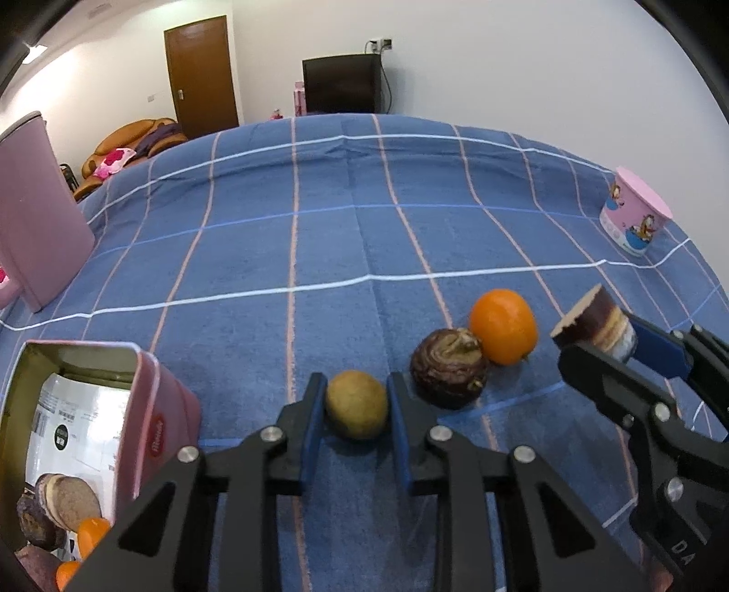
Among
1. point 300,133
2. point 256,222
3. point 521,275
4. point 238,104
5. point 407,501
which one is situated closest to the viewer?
point 407,501

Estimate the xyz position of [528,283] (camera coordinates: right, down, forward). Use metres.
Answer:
(0.124, -0.020, 0.174)

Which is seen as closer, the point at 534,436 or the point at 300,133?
the point at 534,436

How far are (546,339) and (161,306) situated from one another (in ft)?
0.84

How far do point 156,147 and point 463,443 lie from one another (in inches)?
132.98

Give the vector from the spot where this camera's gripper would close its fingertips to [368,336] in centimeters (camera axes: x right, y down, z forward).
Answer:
(0.7, -2.1, 1.6)

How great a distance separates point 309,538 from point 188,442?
0.07m

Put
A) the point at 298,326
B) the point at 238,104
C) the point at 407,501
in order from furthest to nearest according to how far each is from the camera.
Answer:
the point at 238,104 → the point at 298,326 → the point at 407,501

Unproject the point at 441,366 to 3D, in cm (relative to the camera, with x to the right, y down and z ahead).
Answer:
(3.6, 2.3, 11.3)

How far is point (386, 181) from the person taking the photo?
24.7cm

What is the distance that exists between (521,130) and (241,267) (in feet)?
3.78

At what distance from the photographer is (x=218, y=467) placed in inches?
2.55

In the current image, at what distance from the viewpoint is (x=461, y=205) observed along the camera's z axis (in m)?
0.24

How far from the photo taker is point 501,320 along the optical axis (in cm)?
12.0

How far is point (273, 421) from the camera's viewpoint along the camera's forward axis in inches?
4.56

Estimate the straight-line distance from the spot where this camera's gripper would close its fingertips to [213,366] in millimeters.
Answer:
77

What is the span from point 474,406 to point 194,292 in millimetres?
184

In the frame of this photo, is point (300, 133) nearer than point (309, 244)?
No

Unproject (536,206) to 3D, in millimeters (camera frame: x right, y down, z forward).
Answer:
(207, -121, 255)

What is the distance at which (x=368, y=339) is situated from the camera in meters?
0.14

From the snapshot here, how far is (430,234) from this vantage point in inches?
8.14

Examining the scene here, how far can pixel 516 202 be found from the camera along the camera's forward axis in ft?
0.83

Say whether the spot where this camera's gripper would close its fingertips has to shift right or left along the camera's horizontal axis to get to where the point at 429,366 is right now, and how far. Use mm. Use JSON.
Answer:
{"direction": "right", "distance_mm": 32}

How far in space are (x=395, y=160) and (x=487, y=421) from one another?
24.6cm

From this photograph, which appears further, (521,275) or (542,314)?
(521,275)

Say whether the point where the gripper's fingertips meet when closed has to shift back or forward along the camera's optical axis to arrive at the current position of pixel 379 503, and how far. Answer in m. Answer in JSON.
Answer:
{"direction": "back", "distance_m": 0.038}

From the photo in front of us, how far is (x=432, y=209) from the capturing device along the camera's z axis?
0.23 m
